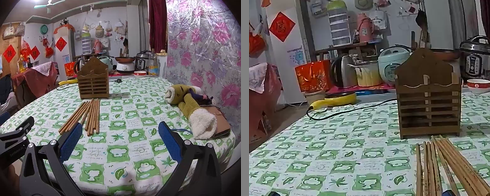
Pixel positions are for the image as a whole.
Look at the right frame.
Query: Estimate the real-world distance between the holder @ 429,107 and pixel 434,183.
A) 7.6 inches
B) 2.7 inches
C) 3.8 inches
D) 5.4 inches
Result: A) 7.6 inches
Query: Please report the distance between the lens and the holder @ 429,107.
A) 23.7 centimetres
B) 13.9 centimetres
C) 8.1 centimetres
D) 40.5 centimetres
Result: D) 40.5 centimetres
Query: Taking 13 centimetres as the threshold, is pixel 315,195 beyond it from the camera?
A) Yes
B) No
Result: A) Yes
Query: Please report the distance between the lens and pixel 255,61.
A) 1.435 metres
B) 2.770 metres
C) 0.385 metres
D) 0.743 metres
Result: B) 2.770 metres
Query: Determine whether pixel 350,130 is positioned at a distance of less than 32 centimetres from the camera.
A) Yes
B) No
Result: B) No
